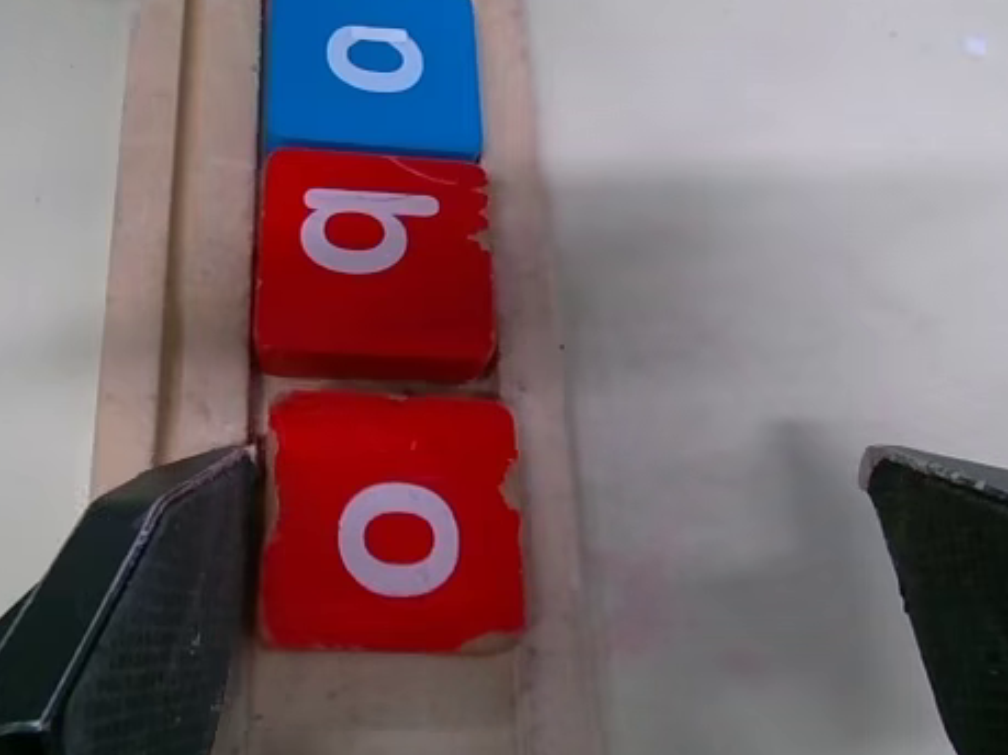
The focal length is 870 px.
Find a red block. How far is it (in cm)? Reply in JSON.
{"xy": [394, 556], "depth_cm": 10.1}
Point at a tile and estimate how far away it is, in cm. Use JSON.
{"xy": [370, 58], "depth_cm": 12.7}
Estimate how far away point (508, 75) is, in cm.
13.9
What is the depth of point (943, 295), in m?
0.138
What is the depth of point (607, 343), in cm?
12.5
